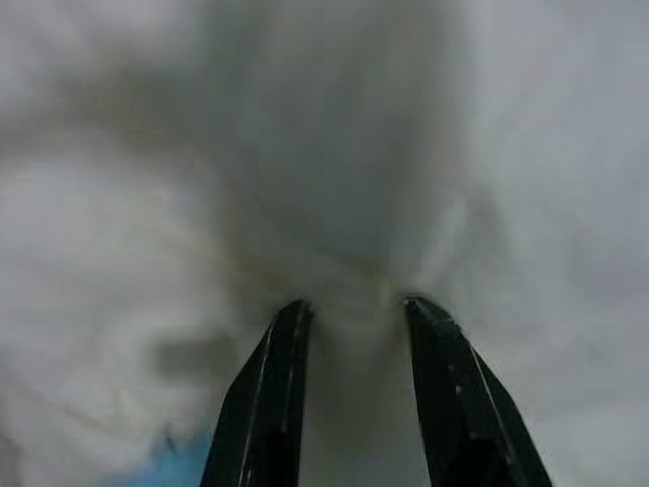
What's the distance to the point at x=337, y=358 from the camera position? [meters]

Roughly 0.106 meters

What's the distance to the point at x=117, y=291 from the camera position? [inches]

Roughly 4.2 inches

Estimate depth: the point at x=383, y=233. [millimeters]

Roughly 98 millimeters

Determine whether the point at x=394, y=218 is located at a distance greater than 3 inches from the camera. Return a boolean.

True

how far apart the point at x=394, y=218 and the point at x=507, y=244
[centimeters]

Roughly 2.7 centimeters

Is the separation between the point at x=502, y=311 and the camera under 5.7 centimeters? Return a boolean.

False

